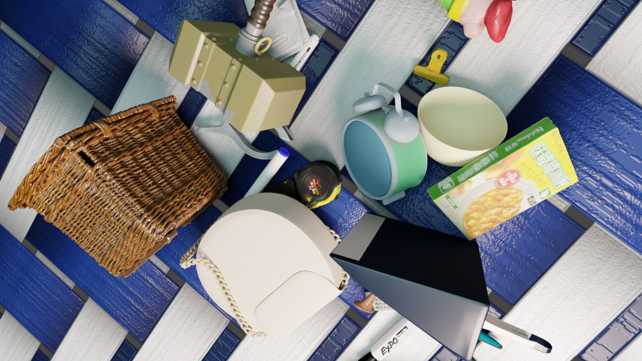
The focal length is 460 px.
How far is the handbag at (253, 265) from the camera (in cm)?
70.4
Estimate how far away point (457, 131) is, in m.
0.595
